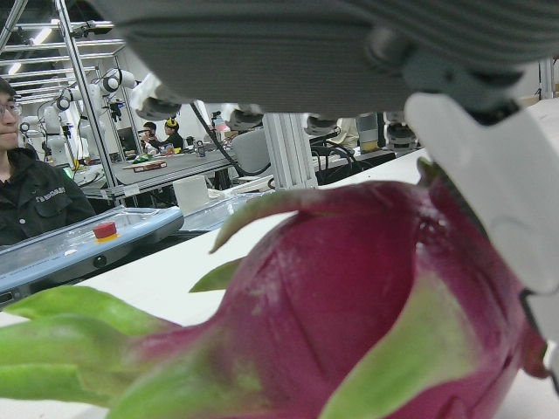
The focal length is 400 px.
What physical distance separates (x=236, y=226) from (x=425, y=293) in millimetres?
68

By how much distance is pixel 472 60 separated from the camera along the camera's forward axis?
67 millimetres

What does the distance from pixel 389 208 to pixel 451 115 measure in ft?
0.183

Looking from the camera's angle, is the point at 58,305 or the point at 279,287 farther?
the point at 58,305

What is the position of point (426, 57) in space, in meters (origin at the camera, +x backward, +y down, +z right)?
(-0.070, -0.026, 0.025)

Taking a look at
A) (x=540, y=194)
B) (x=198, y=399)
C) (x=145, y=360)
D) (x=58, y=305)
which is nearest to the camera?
(x=540, y=194)

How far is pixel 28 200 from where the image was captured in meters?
1.258

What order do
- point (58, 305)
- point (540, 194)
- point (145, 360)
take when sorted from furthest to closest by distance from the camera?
1. point (58, 305)
2. point (145, 360)
3. point (540, 194)

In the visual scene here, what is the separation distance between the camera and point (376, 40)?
7.3 cm

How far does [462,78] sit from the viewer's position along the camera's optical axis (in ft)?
0.229

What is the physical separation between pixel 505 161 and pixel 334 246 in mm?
58

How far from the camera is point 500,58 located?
0.216 ft

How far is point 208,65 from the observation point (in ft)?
0.269

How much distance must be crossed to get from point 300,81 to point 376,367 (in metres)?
0.064

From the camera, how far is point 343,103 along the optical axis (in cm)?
8.8

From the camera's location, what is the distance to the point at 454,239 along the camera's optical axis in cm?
11.6

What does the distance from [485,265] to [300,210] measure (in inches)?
2.32

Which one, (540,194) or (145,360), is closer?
(540,194)

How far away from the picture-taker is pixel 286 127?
581mm

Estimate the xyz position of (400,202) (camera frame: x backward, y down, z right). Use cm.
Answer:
(-12.8, -0.2, 3.8)

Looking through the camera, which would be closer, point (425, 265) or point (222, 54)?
point (222, 54)

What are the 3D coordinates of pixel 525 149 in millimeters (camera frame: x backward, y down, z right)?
(-70, -10, 43)

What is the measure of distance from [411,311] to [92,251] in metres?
0.492
